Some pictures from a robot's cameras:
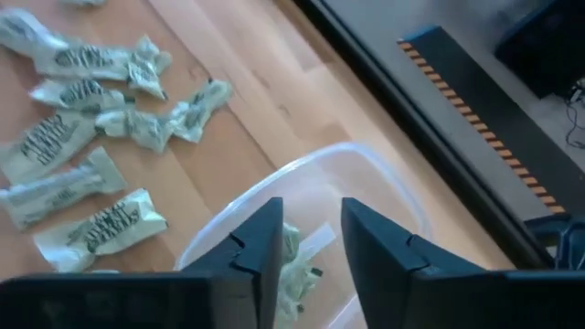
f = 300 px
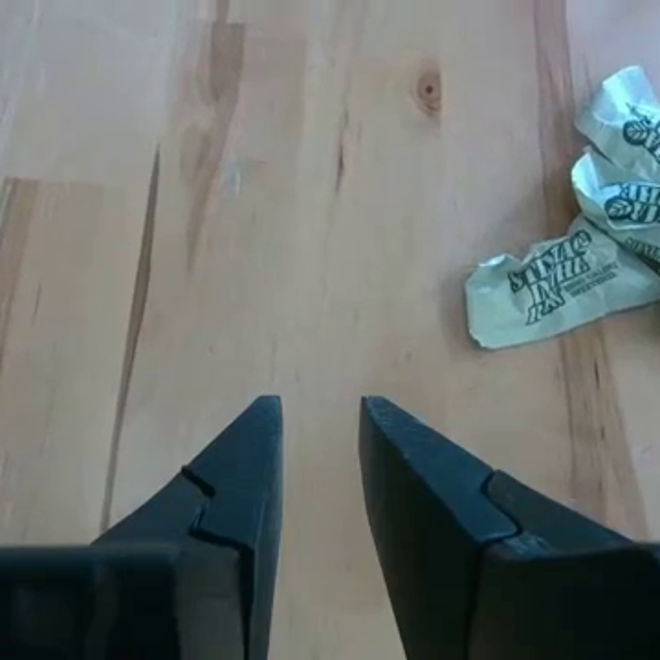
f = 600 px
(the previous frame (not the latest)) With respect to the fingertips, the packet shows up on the left side of the frame.
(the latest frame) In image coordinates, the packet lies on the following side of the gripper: right.
